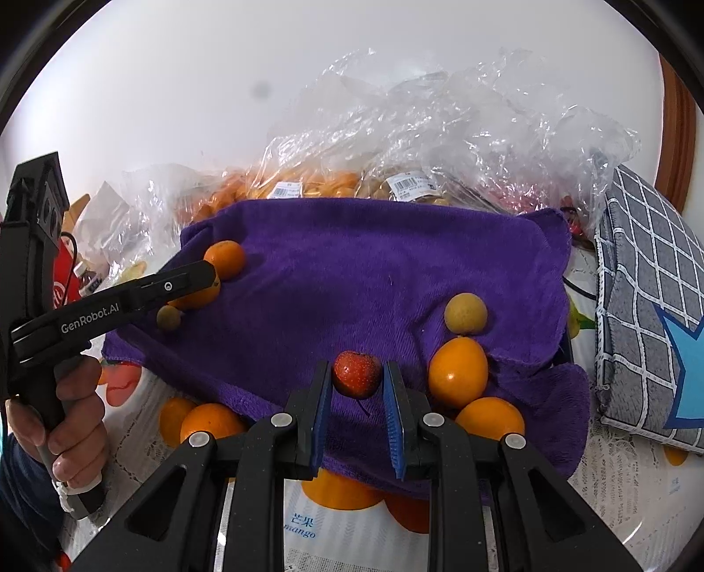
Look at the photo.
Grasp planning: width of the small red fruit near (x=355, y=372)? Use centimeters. 2.1 cm
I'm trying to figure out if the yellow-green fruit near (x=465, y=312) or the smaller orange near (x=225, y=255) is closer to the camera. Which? the yellow-green fruit
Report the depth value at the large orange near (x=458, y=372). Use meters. 0.119 m
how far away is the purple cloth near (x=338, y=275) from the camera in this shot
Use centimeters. 22.1 cm
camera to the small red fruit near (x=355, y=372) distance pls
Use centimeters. 11.0 cm
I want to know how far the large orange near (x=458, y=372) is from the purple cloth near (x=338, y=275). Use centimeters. 13.2 cm
